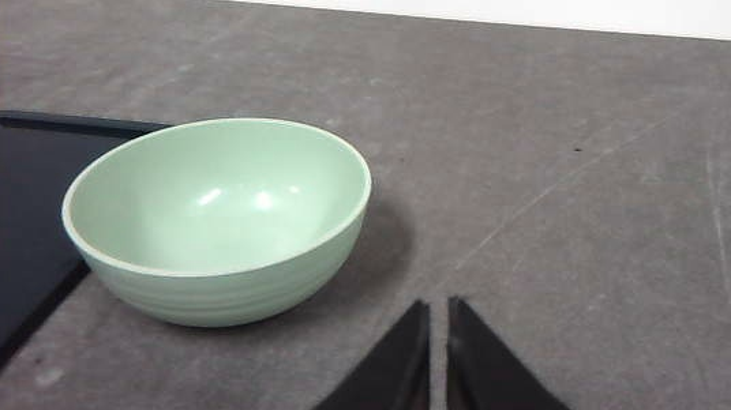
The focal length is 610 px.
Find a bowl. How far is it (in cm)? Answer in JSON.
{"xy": [221, 221], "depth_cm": 35.6}
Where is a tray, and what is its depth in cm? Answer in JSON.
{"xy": [38, 151], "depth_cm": 41.0}
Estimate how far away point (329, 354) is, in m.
0.279
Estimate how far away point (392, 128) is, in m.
0.471
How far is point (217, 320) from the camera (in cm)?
26.2
